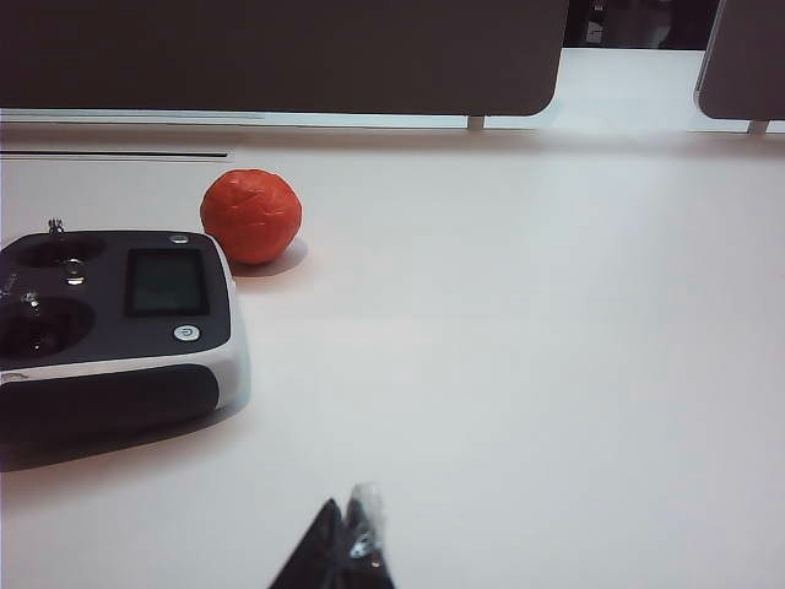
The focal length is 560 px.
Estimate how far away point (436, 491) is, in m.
0.272
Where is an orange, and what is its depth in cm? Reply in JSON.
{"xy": [252, 211], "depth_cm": 41.5}
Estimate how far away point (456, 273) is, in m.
0.451
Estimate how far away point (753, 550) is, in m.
0.248
